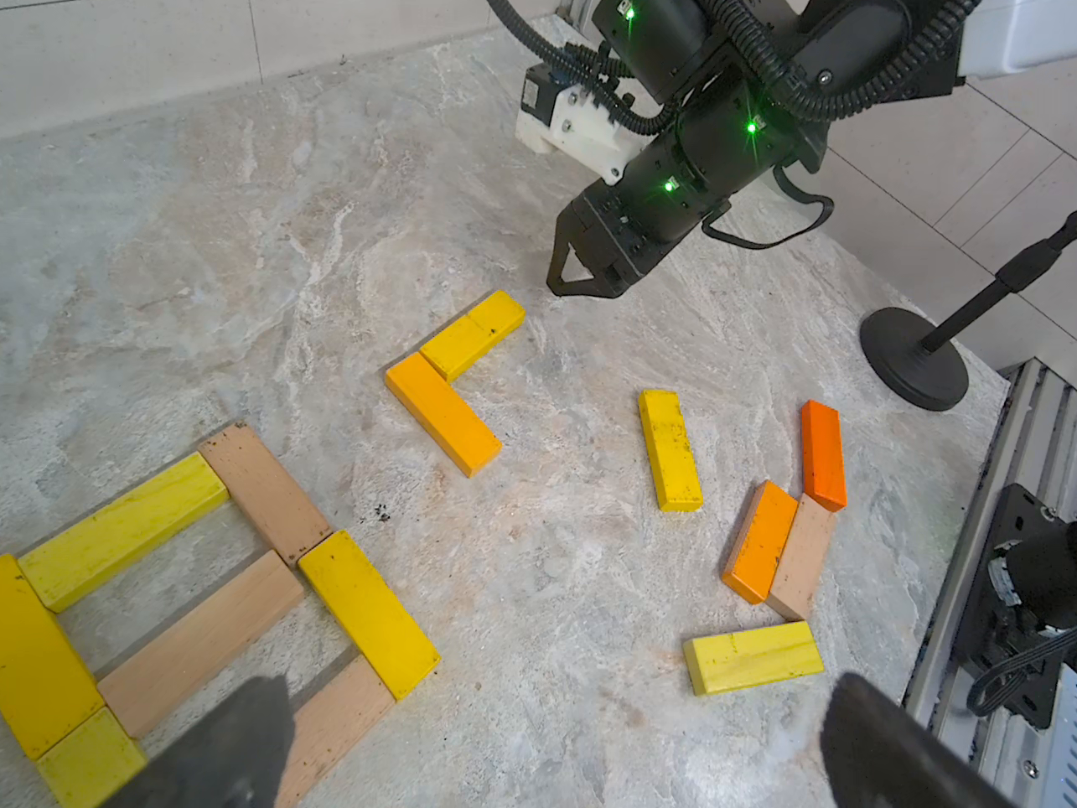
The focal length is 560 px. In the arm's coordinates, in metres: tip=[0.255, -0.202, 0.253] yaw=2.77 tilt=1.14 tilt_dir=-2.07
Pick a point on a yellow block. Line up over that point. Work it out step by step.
Yellow block: at (73, 564)
Spot straight below the gripper: (425, 785)
Error right in the image ≈ -0.186 m
Error up in the image ≈ 0.082 m
Image right, in the arm's axes = (cos(yaw), sin(yaw)) = (cos(2.77), sin(2.77)) = (-0.932, 0.363)
Image up, in the arm's axes = (-sin(yaw), cos(yaw)) = (-0.363, -0.932)
Move = error right × image right + error up × image up = -0.186 × (-0.932, 0.363) + 0.082 × (-0.363, -0.932) = (0.144, -0.144) m
Goal = tip + move = (0.255, -0.202) + (0.144, -0.144) = (0.399, -0.346) m
Length of the move = √(0.144² + (-0.144)²) = 0.204 m
Lined up to begin with (within 0.02 m)? 0.204 ≥ 0.02, so no
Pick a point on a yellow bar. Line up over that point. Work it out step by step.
Yellow bar: at (6, 630)
Spot straight below the gripper: (425, 785)
Error right in the image ≈ -0.199 m
Error up in the image ≈ 0.052 m
Image right, in the arm's axes = (cos(yaw), sin(yaw)) = (cos(2.77), sin(2.77)) = (-0.932, 0.363)
Image up, in the arm's axes = (-sin(yaw), cos(yaw)) = (-0.363, -0.932)
Move = error right × image right + error up × image up = -0.199 × (-0.932, 0.363) + 0.052 × (-0.363, -0.932) = (0.167, -0.121) m
Goal = tip + move = (0.255, -0.202) + (0.167, -0.121) = (0.422, -0.323) m
Length of the move = √(0.167² + (-0.121)²) = 0.206 m
Lined up to begin with (within 0.02 m)? 0.206 ≥ 0.02, so no
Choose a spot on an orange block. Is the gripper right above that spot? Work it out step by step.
Orange block: at (766, 525)
Spot straight below the gripper: (425, 785)
Error right in the image ≈ 0.222 m
Error up in the image ≈ 0.146 m
Image right, in the arm's axes = (cos(yaw), sin(yaw)) = (cos(2.77), sin(2.77)) = (-0.932, 0.363)
Image up, in the arm's axes = (-sin(yaw), cos(yaw)) = (-0.363, -0.932)
Move = error right × image right + error up × image up = 0.222 × (-0.932, 0.363) + 0.146 × (-0.363, -0.932) = (-0.260, -0.055) m
Goal = tip + move = (0.255, -0.202) + (-0.260, -0.055) = (-0.005, -0.257) m
Length of the move = √((-0.260)² + (-0.055)²) = 0.266 m
Lined up (within 0.02 m)? 0.266 ≥ 0.02, so no
